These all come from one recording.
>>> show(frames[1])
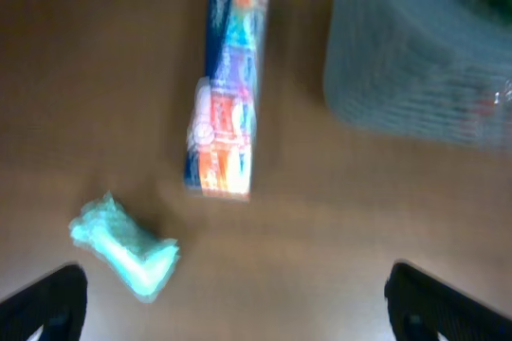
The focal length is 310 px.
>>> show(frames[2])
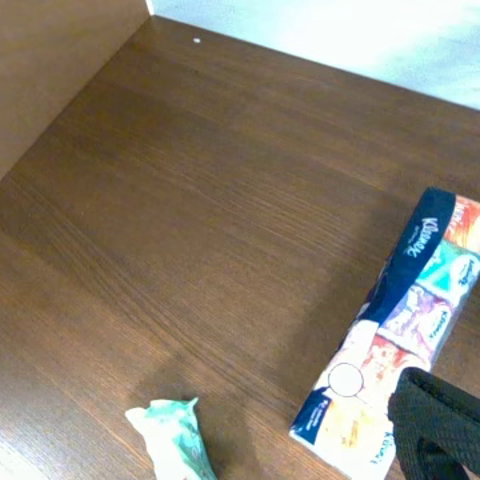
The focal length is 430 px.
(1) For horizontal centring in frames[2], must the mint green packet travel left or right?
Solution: Right
